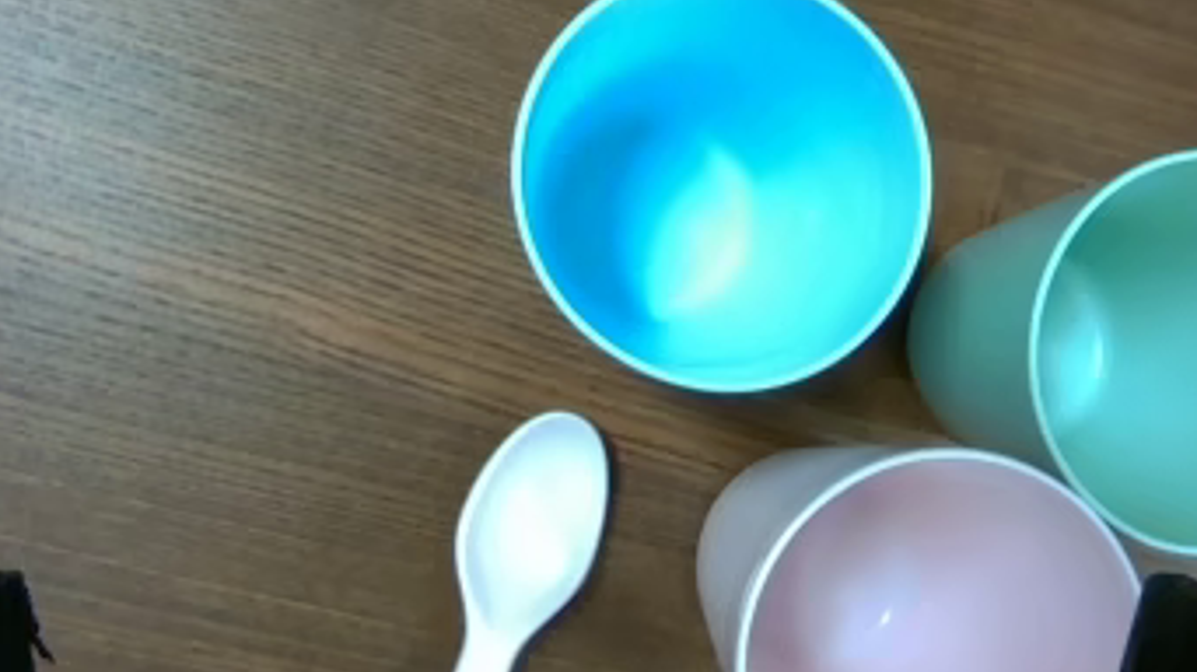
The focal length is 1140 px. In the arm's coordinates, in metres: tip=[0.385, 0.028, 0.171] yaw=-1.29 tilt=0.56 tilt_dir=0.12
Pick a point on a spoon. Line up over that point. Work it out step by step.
Spoon: at (533, 516)
Going straight down, the gripper lands at: (504, 440)
Offset right in the picture ≈ 0.007 m
Offset up in the picture ≈ -0.018 m
Picture right, in the arm's axes = (cos(yaw), sin(yaw)) = (cos(-1.29), sin(-1.29)) = (0.277, -0.961)
Picture up, in the arm's axes = (-sin(yaw), cos(yaw)) = (0.961, 0.277)
Move = offset right · picture right + offset up · picture up = 0.007 · (0.277, -0.961) + (-0.018) · (0.961, 0.277) = (-0.015, -0.012) m
Goal = tip + move = (0.385, 0.028) + (-0.015, -0.012) = (0.370, 0.016) m
Length of the move = √((-0.015)² + (-0.012)²) = 0.019 m
Lined up to begin with (within 0.02 m)? 0.019 < 0.02, so yes
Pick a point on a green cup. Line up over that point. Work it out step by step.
Green cup: at (1163, 327)
Going straight down, the gripper lands at: (504, 440)
Offset right in the picture ≈ 0.159 m
Offset up in the picture ≈ 0.028 m
Picture right, in the arm's axes = (cos(yaw), sin(yaw)) = (cos(-1.29), sin(-1.29)) = (0.277, -0.961)
Picture up, in the arm's axes = (-sin(yaw), cos(yaw)) = (0.961, 0.277)
Move = offset right · picture right + offset up · picture up = 0.159 · (0.277, -0.961) + 0.028 · (0.961, 0.277) = (0.071, -0.145) m
Goal = tip + move = (0.385, 0.028) + (0.071, -0.145) = (0.456, -0.117) m
Length of the move = √(0.071² + (-0.145)²) = 0.161 m
Lined up to begin with (within 0.02 m)? 0.161 ≥ 0.02, so no
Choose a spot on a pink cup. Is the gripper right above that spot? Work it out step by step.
Pink cup: at (915, 575)
Going straight down, the gripper lands at: (504, 440)
Offset right in the picture ≈ 0.092 m
Offset up in the picture ≈ -0.029 m
Picture right, in the arm's axes = (cos(yaw), sin(yaw)) = (cos(-1.29), sin(-1.29)) = (0.277, -0.961)
Picture up, in the arm's axes = (-sin(yaw), cos(yaw)) = (0.961, 0.277)
Move = offset right · picture right + offset up · picture up = 0.092 · (0.277, -0.961) + (-0.029) · (0.961, 0.277) = (-0.002, -0.096) m
Goal = tip + move = (0.385, 0.028) + (-0.002, -0.096) = (0.383, -0.068) m
Length of the move = √((-0.002)² + (-0.096)²) = 0.096 m
Lined up (within 0.02 m)? 0.096 ≥ 0.02, so no
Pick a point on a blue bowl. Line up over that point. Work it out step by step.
Blue bowl: at (719, 131)
Going straight down, the gripper lands at: (504, 440)
Offset right in the picture ≈ 0.051 m
Offset up in the picture ≈ 0.075 m
Picture right, in the arm's axes = (cos(yaw), sin(yaw)) = (cos(-1.29), sin(-1.29)) = (0.277, -0.961)
Picture up, in the arm's axes = (-sin(yaw), cos(yaw)) = (0.961, 0.277)
Move = offset right · picture right + offset up · picture up = 0.051 · (0.277, -0.961) + 0.075 · (0.961, 0.277) = (0.086, -0.028) m
Goal = tip + move = (0.385, 0.028) + (0.086, -0.028) = (0.471, 0.000) m
Length of the move = √(0.086² + (-0.028)²) = 0.090 m
Lined up to begin with (within 0.02 m)? 0.090 ≥ 0.02, so no
